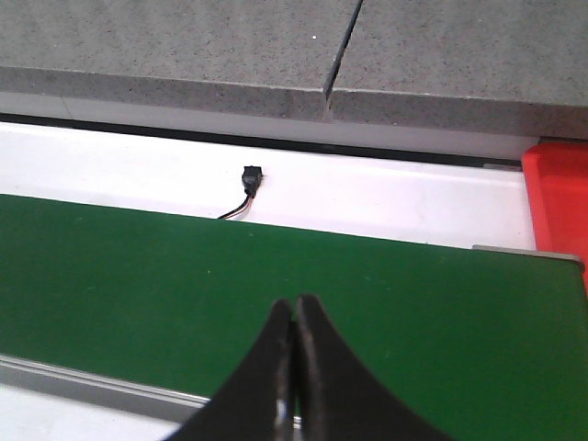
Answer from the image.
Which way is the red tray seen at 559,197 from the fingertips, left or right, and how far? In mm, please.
My estimate is 267 millimetres right.
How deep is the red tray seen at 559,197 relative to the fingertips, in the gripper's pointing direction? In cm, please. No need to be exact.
The red tray seen at 559,197 is 34 centimetres ahead.
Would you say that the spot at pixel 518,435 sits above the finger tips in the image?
No.
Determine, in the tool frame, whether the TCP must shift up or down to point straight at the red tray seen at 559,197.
Move the gripper down.
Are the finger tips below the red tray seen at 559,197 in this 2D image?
Yes.
